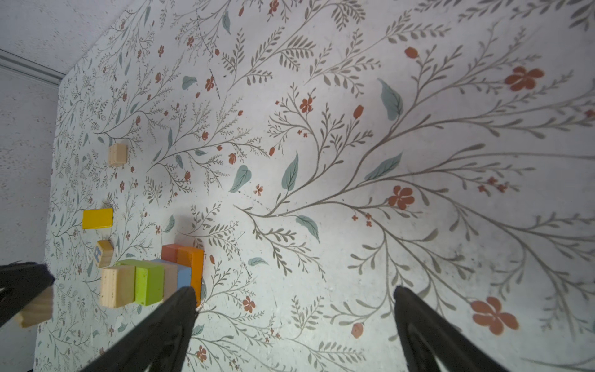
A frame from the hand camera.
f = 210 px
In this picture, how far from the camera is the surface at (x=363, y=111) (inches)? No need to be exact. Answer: About 6in.
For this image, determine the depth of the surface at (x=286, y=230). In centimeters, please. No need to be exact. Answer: 19cm.
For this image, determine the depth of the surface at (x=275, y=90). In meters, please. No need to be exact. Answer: 0.21m, roughly.
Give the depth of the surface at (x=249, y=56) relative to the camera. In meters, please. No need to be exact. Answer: Depth: 0.23m.
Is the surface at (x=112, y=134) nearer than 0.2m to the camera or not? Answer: Nope.
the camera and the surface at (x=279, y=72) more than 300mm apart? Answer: Nope.
